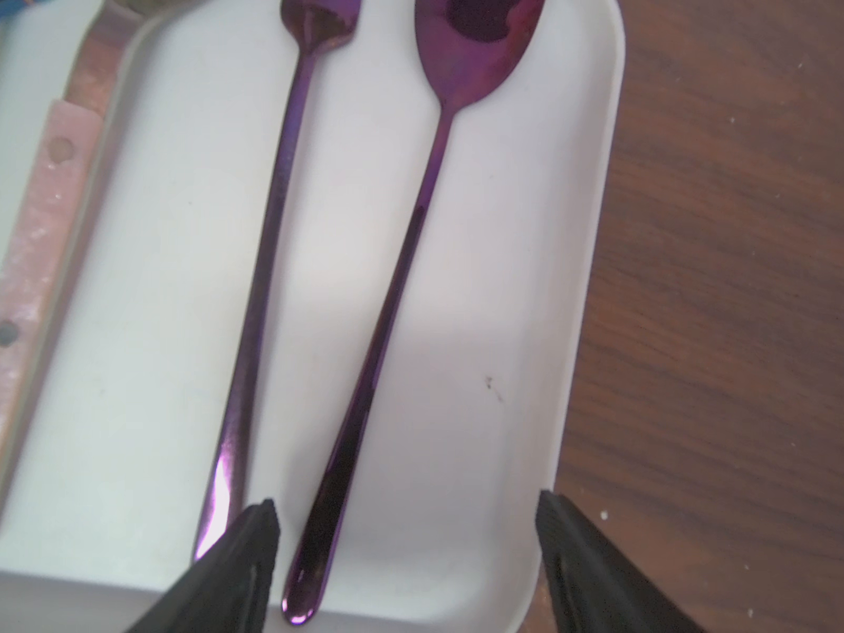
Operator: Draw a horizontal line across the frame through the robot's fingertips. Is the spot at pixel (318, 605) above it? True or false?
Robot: false
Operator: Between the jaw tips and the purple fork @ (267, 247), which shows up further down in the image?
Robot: the jaw tips
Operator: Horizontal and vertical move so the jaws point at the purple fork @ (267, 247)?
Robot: left: 0.040 m; up: 0.058 m
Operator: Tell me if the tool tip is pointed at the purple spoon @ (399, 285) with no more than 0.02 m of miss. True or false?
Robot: false
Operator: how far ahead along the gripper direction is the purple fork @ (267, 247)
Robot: 0.042 m
